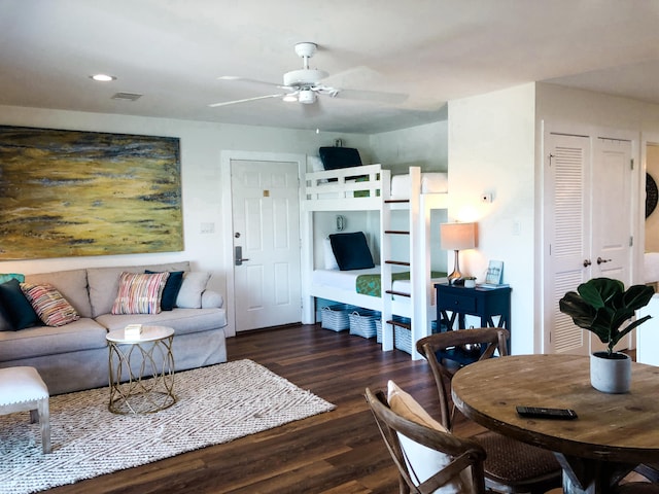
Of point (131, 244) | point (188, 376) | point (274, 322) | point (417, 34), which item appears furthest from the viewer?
point (274, 322)

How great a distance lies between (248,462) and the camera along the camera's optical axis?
3021mm

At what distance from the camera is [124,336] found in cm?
379

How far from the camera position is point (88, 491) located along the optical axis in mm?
2748

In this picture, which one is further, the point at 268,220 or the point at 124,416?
the point at 268,220

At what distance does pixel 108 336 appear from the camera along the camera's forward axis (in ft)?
12.6

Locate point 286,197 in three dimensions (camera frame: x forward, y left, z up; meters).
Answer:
(6.43, 0.50, 0.59)

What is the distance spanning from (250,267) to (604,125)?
3824 mm

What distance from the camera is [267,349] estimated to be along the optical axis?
215 inches

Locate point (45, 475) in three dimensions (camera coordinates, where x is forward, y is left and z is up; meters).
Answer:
(2.88, 1.50, -1.21)

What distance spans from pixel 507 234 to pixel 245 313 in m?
3.08

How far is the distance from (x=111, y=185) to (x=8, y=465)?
117 inches

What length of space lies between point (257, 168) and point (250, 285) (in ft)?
4.39

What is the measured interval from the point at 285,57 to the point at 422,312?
8.59 ft

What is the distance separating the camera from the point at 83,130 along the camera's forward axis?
5176mm

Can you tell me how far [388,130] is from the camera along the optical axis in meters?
6.65

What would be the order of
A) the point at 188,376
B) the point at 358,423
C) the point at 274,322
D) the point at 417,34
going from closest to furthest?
1. the point at 417,34
2. the point at 358,423
3. the point at 188,376
4. the point at 274,322

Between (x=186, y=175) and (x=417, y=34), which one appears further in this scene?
(x=186, y=175)

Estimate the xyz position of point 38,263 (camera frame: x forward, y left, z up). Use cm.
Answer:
(499, 266, -16)

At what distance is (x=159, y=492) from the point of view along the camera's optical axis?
8.90ft

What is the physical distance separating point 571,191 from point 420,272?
1426 mm

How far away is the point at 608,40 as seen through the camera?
3152 millimetres

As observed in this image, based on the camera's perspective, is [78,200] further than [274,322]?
No
